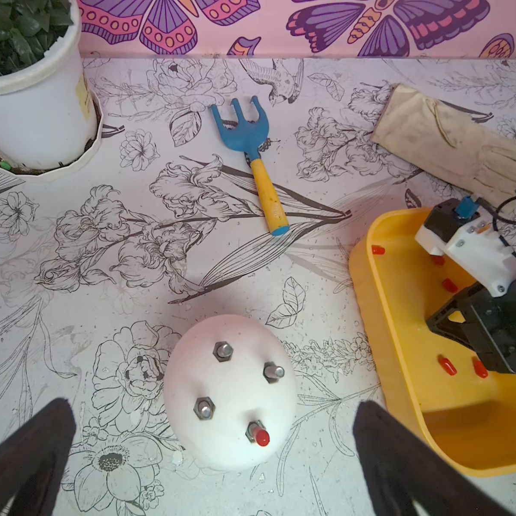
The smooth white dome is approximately 10.7 centimeters in width.
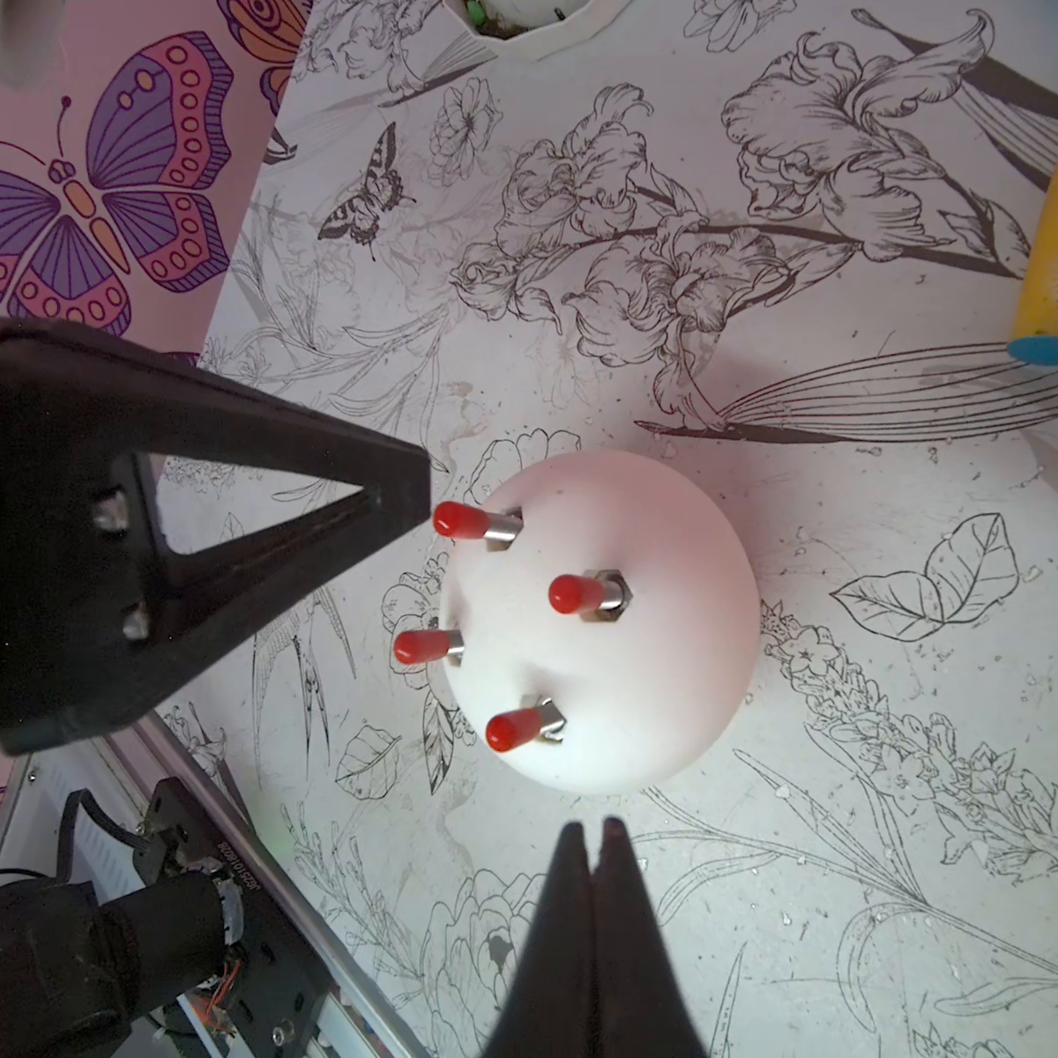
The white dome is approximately 10.4 centimeters in width.
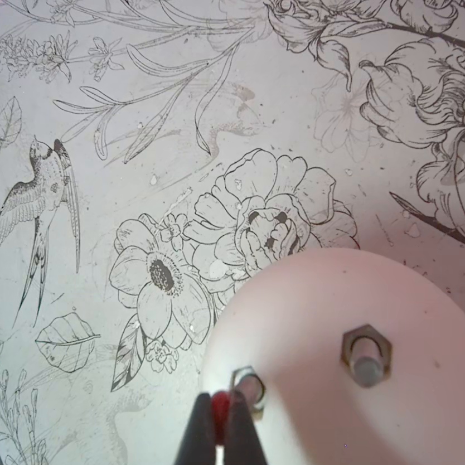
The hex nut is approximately 1.5 centimeters in width.
